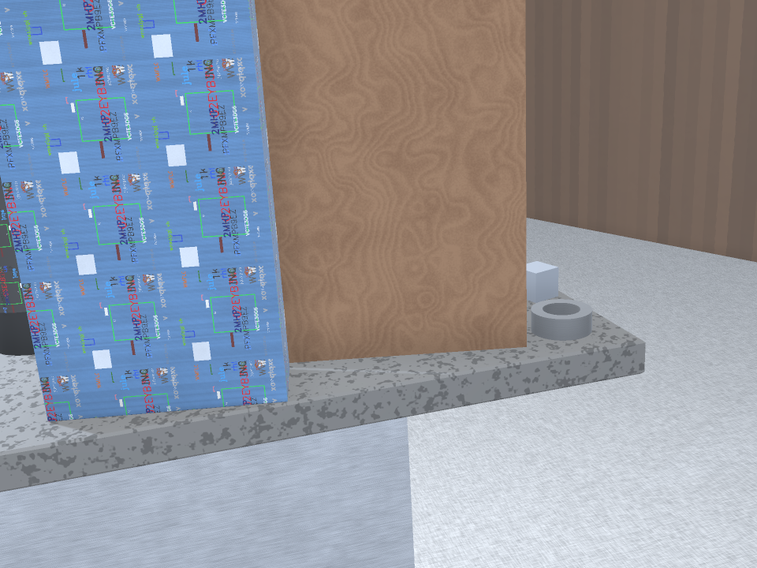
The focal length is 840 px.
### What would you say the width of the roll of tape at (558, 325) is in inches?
The estimated width of the roll of tape at (558, 325) is 2.0 inches.

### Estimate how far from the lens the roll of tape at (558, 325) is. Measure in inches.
Relative to the camera, the roll of tape at (558, 325) sits at a depth of 27.5 inches.

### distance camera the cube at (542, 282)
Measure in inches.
In this image, the depth of the cube at (542, 282) is roughly 31.2 inches.

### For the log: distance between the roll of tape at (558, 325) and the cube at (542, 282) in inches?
The Euclidean distance from the roll of tape at (558, 325) to the cube at (542, 282) measures 4.0 inches.

